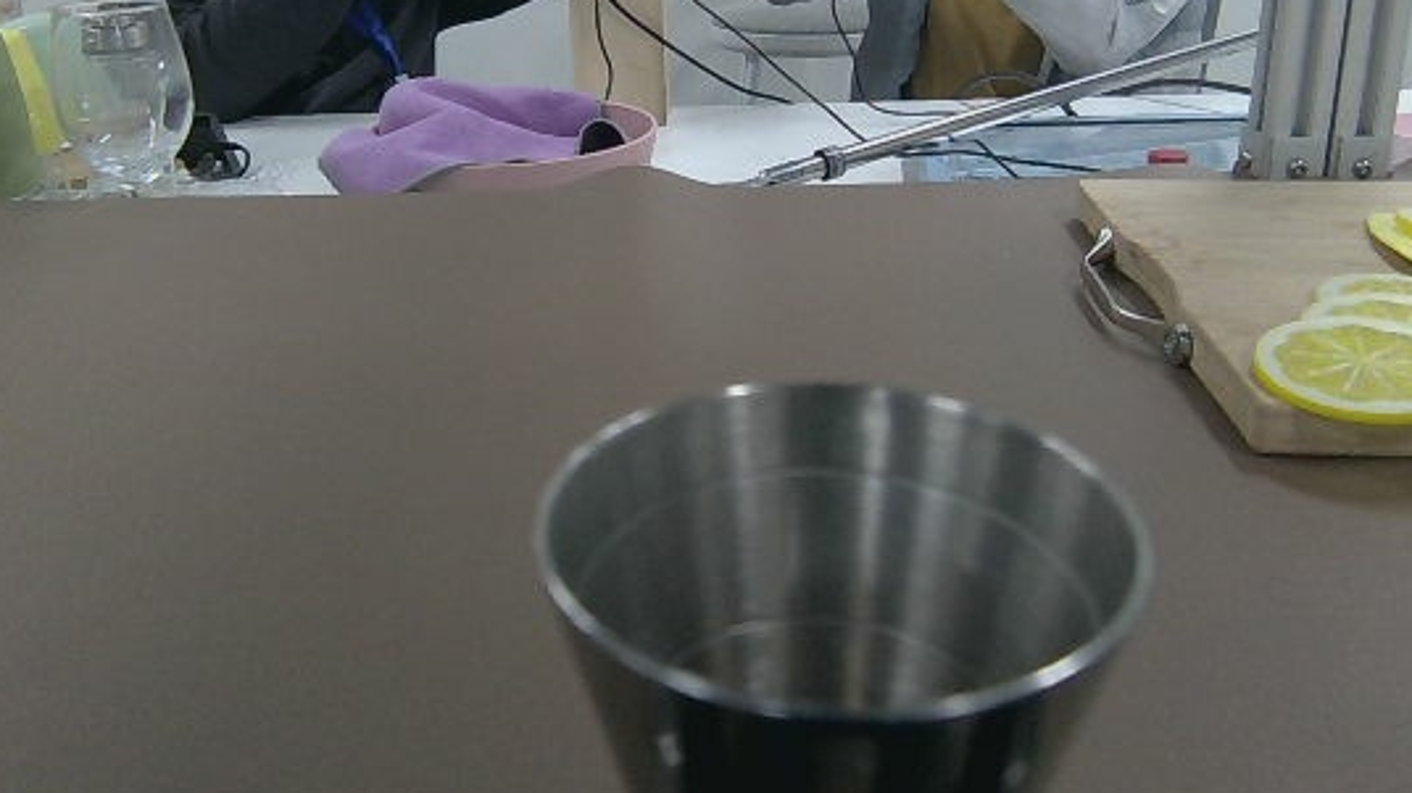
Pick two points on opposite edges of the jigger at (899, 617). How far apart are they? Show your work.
True span: about 8.0 cm
Edge pixels: (562, 617), (1136, 617)
Apparent span = 1136 - 562 = 574 px
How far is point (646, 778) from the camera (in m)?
0.154
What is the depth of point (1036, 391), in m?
0.405
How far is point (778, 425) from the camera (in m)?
0.207
